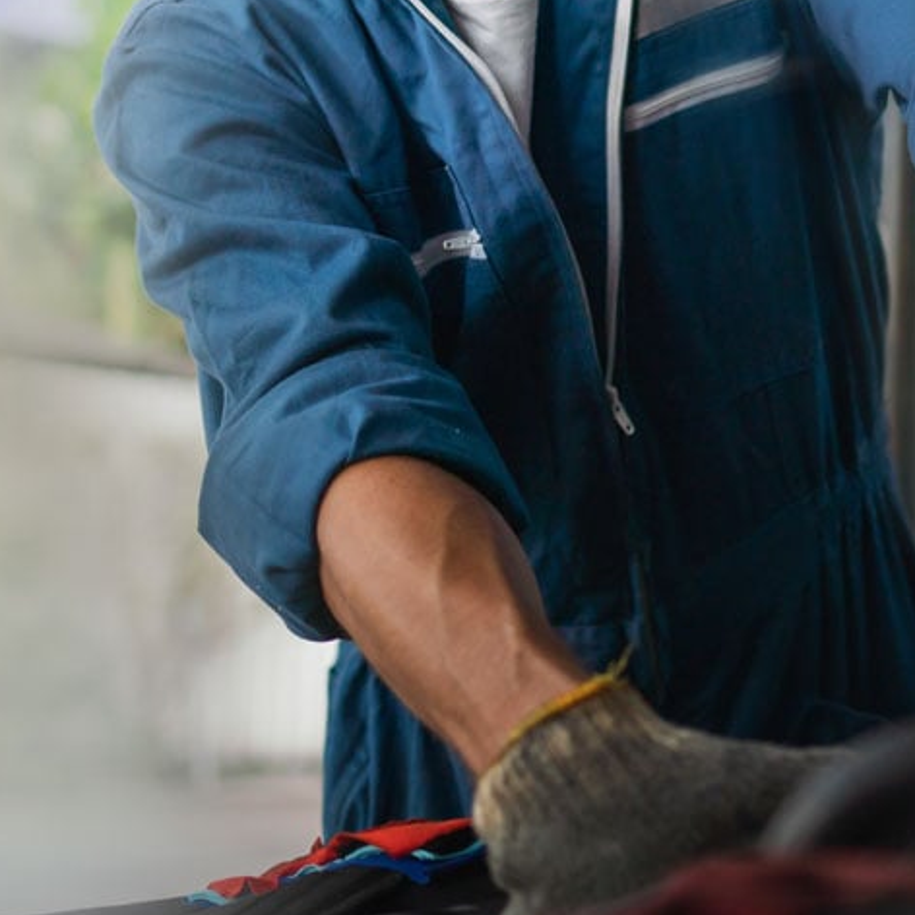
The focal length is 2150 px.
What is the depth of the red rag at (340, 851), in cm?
105.8
